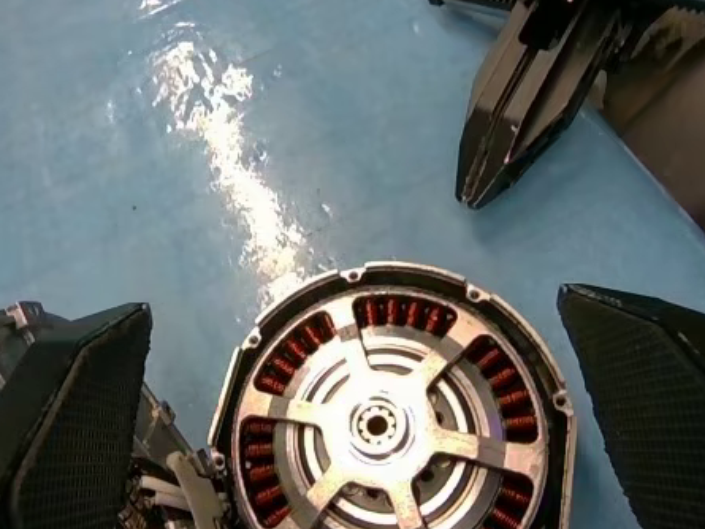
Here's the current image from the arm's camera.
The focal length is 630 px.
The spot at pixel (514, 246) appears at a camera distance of 21.7 cm.
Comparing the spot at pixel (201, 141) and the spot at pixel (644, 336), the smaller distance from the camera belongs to the spot at pixel (644, 336).
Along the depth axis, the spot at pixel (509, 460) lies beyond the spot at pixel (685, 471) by 7.4 cm.
